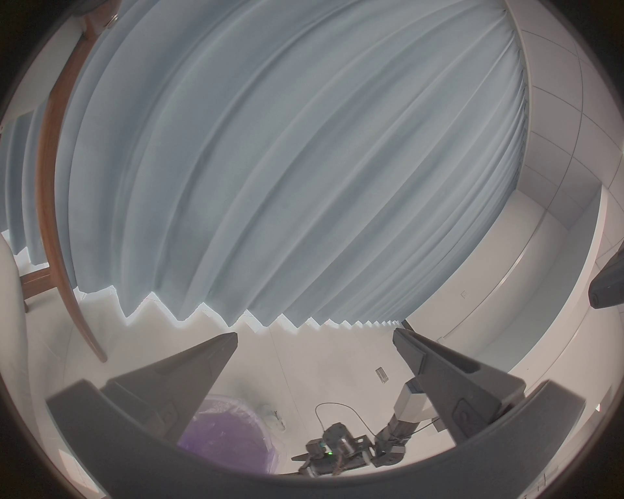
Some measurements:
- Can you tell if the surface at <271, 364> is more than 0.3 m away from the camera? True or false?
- True
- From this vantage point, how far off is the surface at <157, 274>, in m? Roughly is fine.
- 0.43 m, roughly.
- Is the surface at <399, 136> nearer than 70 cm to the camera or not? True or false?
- True
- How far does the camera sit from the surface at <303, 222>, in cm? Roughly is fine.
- I'd estimate 45 cm.
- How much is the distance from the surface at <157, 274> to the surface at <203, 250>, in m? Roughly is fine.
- 0.26 m or so.
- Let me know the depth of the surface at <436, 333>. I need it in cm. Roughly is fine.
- The surface at <436, 333> sits about 180 cm away.
